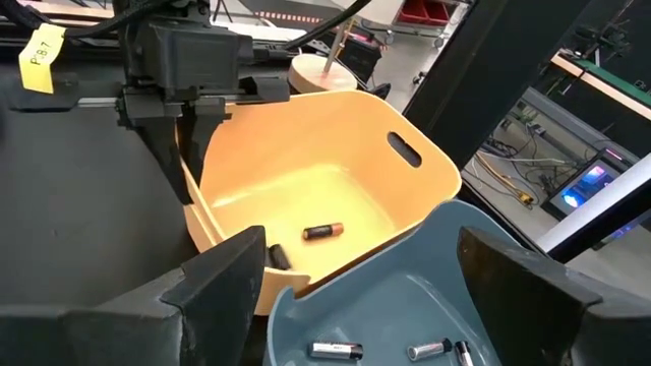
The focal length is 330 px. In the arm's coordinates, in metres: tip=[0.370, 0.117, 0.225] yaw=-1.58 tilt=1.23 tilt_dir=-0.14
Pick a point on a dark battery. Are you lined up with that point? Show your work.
Dark battery: pixel (324, 233)
Going straight down, the gripper lands: below the image
Offset right in the image ≈ 0.060 m
Offset up in the image ≈ 0.196 m
Image right, in the arm's axes = (cos(yaw), sin(yaw)) = (cos(-1.58), sin(-1.58)) = (-0.009, -1.000)
Image up, in the arm's axes = (-sin(yaw), cos(yaw)) = (1.000, -0.009)
Move = offset right · image right + offset up · image up = 0.060 · (-0.009, -1.000) + 0.196 · (1.000, -0.009) = (0.195, -0.062) m
New position = tip + move = (0.370, 0.117) + (0.195, -0.062) = (0.565, 0.055) m
Distance to move = √(0.195² + (-0.062)²) = 0.205 m
Lined up (within 0.02 m)? 0.205 ≥ 0.02, so no
